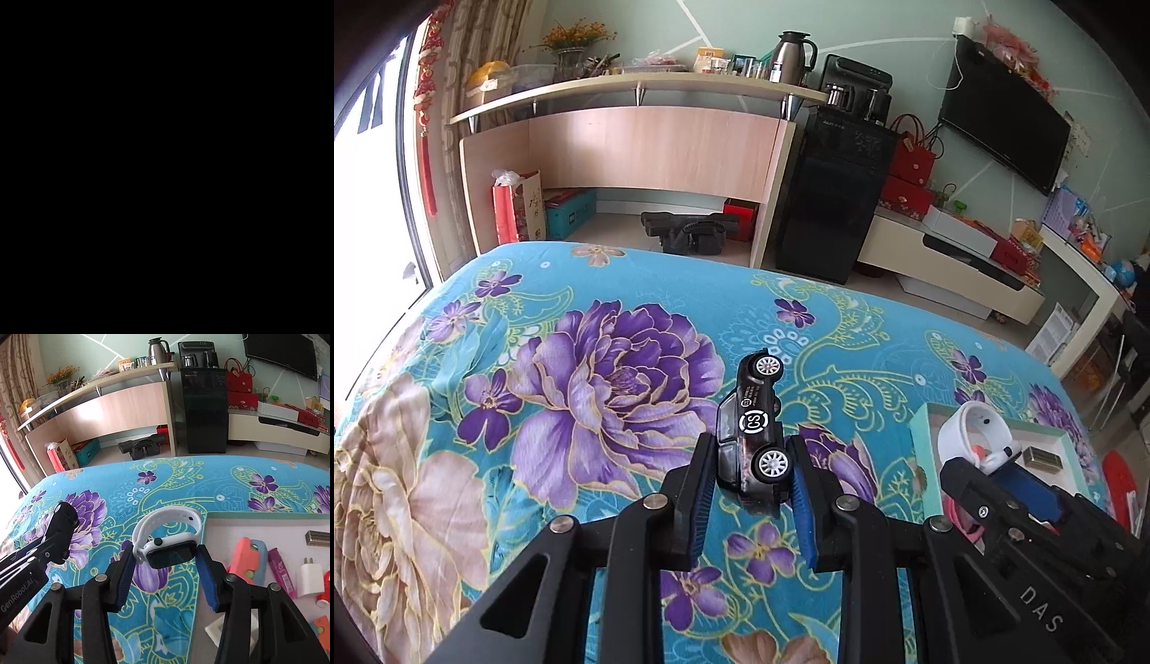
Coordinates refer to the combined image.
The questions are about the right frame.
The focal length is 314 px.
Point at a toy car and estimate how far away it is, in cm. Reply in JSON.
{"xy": [753, 444], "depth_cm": 10.6}
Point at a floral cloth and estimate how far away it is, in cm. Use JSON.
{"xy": [578, 388], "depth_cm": 22.7}
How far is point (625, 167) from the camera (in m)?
1.134
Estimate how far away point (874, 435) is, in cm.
25.2
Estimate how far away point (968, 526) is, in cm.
17.1
